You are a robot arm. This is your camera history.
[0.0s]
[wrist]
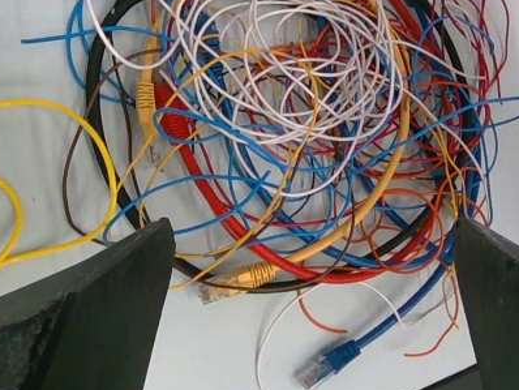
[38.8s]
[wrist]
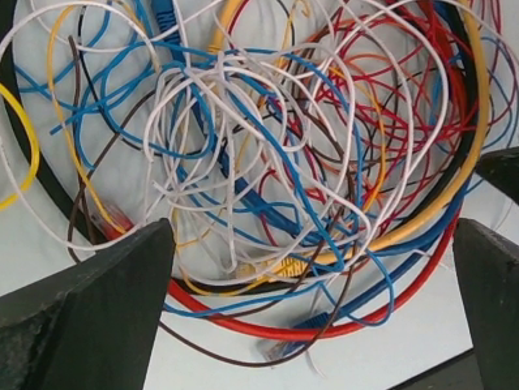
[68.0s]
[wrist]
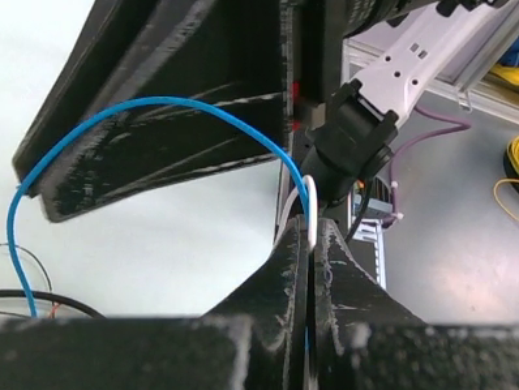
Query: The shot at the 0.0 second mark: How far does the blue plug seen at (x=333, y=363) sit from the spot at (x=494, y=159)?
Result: 20.0 cm.
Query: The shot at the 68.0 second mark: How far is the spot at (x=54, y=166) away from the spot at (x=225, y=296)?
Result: 35.0 cm.
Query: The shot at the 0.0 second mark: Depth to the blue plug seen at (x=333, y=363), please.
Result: 32.3 cm.
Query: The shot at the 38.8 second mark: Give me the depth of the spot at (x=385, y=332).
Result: 32.5 cm.
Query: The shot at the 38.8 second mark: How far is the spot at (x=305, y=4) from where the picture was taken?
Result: 28.2 cm.
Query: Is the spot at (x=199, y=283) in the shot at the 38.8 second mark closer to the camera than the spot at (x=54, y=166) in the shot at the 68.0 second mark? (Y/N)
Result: N.
